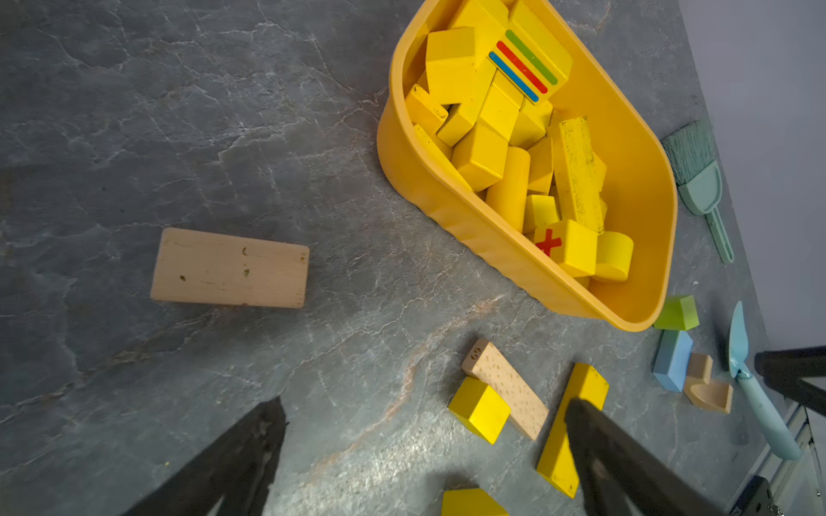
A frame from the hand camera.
Question: Give the depth of the yellow cube seen at <451, 45> relative to the camera. Give it in cm. Number only.
Answer: 17.7

Question: Give the depth of the small yellow block seen at <477, 405> relative to the camera. Give it in cm. Number only.
Answer: 18.1

Question: how much sideways and how much vertical for the gripper to target the yellow cube seen at <451, 45>
Give it in cm. Number only. Count right and up as positive.
Answer: 2.2, 11.4

Question: The gripper needs to line up with the small yellow block seen at <477, 405>; what side-to-side move does that take (cm)? Number only. Use signs: + is right.
Answer: 3.8

